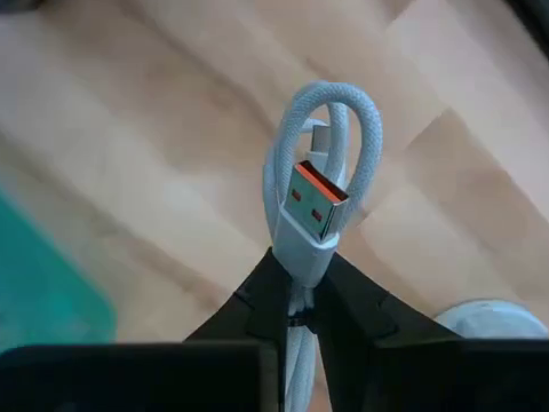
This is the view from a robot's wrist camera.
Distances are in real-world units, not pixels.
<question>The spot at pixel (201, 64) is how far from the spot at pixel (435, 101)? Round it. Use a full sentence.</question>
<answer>The 3D distance between the spot at pixel (435, 101) and the spot at pixel (201, 64) comes to 13 centimetres.</answer>
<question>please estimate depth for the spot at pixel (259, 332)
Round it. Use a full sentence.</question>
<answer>The distance between the lens and the spot at pixel (259, 332) is 6 centimetres.</answer>
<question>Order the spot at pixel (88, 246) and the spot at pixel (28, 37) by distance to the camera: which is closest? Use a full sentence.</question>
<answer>In this photo, of the spot at pixel (88, 246) and the spot at pixel (28, 37), the one closer to the camera is the spot at pixel (28, 37).</answer>
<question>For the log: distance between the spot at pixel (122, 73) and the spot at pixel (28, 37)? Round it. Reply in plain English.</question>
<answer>Straight-line distance, the spot at pixel (122, 73) to the spot at pixel (28, 37): 5 centimetres.</answer>
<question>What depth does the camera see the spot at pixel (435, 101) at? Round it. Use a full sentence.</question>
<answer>The range from the camera to the spot at pixel (435, 101) is 20 centimetres.</answer>
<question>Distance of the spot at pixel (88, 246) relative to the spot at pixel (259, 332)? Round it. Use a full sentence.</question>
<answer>Measured point to point, the spot at pixel (259, 332) and the spot at pixel (88, 246) are 19 centimetres apart.</answer>
